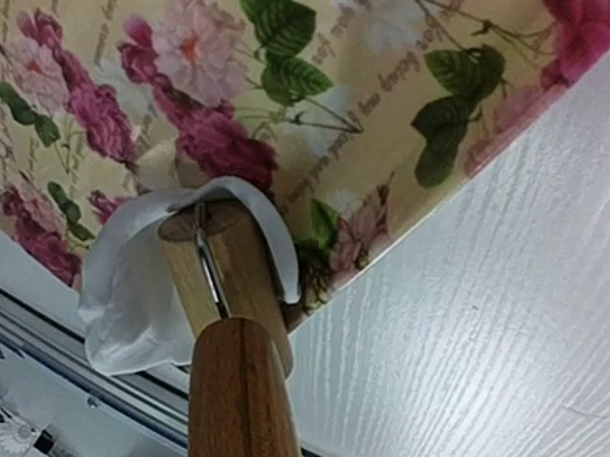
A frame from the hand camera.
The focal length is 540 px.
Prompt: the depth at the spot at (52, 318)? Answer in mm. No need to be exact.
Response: Maybe 349 millimeters.

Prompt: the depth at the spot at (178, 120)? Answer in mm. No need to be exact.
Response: Depth: 153 millimeters.

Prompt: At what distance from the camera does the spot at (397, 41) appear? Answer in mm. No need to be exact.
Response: 109 millimeters or so.

